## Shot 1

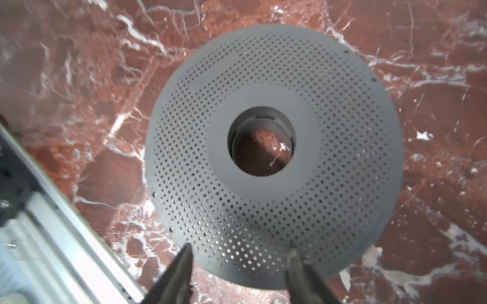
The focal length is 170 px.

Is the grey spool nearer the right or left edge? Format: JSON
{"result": "right"}
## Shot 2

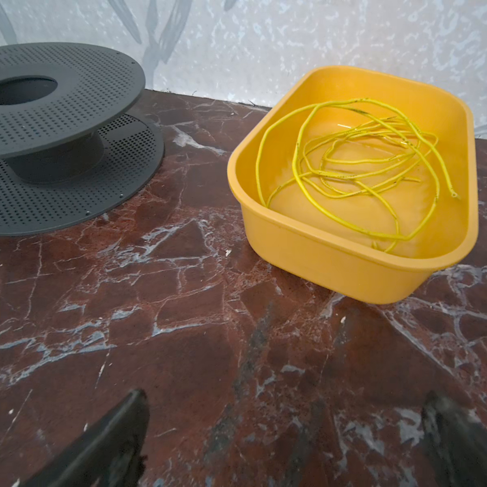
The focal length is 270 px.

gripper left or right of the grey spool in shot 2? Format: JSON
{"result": "right"}
